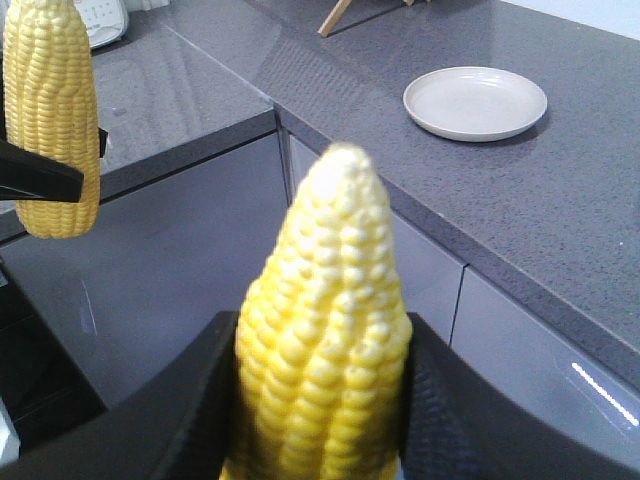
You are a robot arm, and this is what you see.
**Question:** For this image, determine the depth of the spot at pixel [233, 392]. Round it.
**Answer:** 10 centimetres.

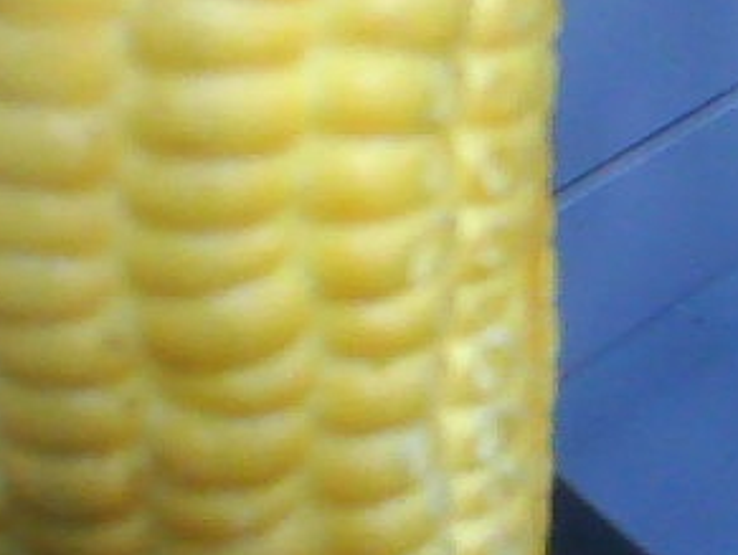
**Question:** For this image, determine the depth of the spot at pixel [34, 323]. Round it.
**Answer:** 6 centimetres.

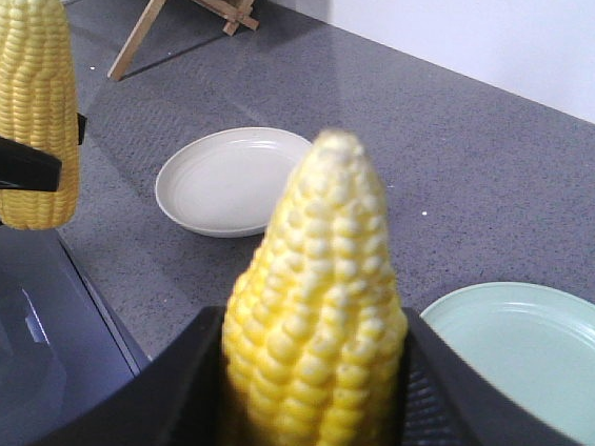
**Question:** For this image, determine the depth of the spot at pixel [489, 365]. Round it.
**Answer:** 41 centimetres.

